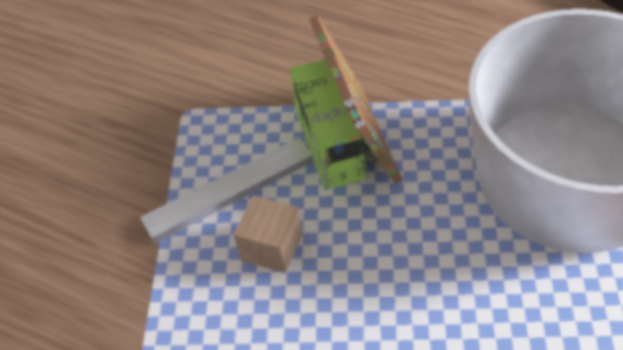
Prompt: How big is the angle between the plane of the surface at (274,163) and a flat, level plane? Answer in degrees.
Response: 1 degree

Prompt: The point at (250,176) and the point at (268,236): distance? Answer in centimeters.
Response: 7.6 cm

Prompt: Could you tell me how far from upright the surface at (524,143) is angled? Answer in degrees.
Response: 90 degrees

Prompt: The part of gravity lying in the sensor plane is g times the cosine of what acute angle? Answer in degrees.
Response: 53 degrees

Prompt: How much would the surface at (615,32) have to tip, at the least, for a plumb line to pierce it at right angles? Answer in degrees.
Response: 85 degrees

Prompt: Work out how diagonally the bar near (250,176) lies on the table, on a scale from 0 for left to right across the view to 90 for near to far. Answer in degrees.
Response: 31 degrees

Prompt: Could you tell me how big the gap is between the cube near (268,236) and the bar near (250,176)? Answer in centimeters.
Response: 2.6 cm

